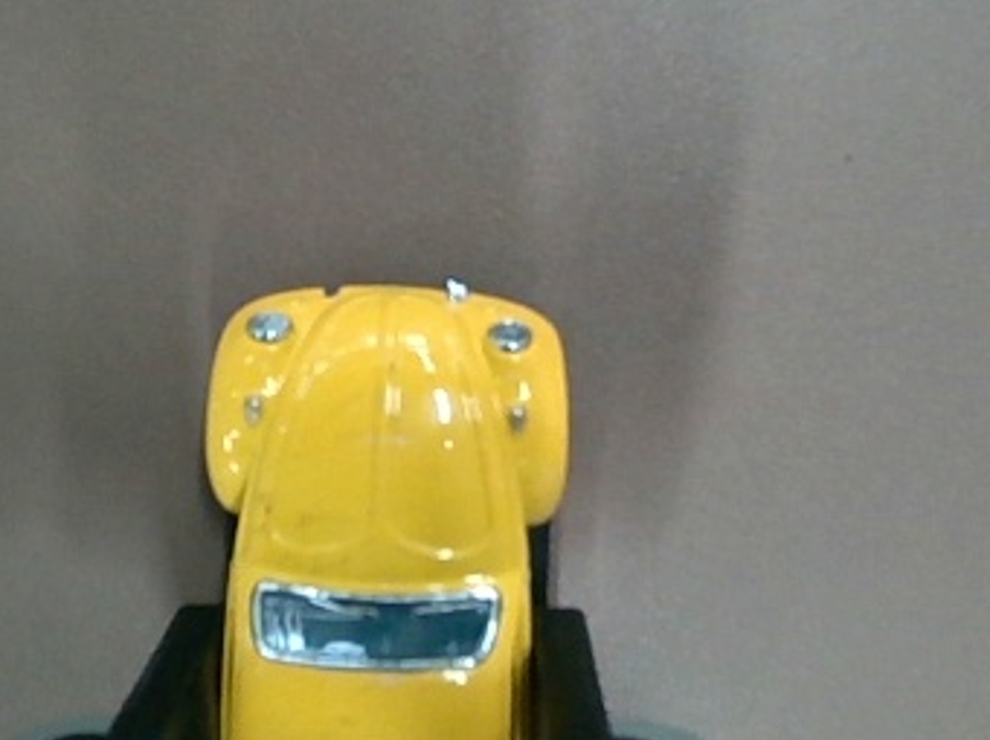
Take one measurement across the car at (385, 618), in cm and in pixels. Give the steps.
Actual size ≈ 3.6 cm
Opposite edges: (227, 618), (532, 618)
Size in pixels = 532 − 227 = 305 px
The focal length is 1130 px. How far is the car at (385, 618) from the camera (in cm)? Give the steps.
Depth = focal length × actual size ÷ size in pixels = 1130 × 3.6 ÷ 305 = 13.3 cm
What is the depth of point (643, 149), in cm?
15.8
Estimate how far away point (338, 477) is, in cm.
13.3
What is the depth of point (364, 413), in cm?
13.4
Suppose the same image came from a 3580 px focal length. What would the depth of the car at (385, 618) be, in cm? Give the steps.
Depth = focal length × actual size ÷ size in pixels = 3580 × 3.6 ÷ 305 = 42.3 cm
